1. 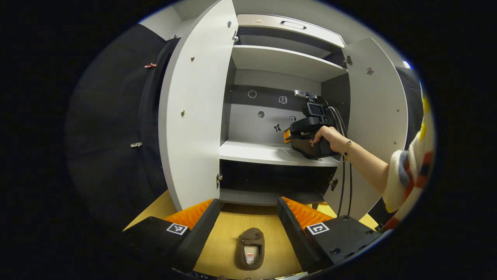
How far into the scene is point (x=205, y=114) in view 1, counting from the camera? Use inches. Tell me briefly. 4.0 in or so.
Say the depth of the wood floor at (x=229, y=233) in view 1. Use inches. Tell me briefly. About 5.7 in.
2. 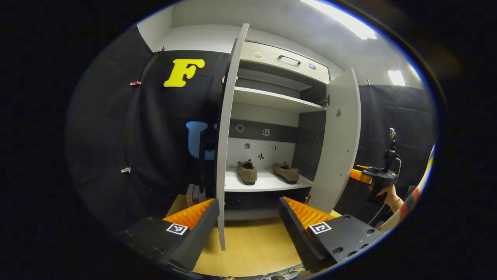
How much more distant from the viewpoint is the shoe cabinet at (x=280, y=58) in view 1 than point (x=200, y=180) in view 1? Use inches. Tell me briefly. Around 2.6 in deeper.
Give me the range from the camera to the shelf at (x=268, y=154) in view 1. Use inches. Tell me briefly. Depth: 7.5 in.
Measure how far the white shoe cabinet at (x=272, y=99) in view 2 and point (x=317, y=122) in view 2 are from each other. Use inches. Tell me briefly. Close to 12.1 in.
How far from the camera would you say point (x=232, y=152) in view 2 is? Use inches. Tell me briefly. That's 30.4 in.
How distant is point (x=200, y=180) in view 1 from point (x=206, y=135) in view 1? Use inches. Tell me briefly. Close to 1.9 in.
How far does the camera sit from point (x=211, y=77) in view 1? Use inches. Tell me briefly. Depth: 3.9 in.
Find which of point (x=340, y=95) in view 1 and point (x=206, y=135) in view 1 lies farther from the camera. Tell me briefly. Farther: point (x=340, y=95) in view 1
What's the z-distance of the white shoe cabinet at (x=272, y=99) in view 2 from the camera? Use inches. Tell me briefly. 21.9 in or so.
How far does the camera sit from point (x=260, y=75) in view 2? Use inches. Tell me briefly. Roughly 23.8 in from the viewpoint.
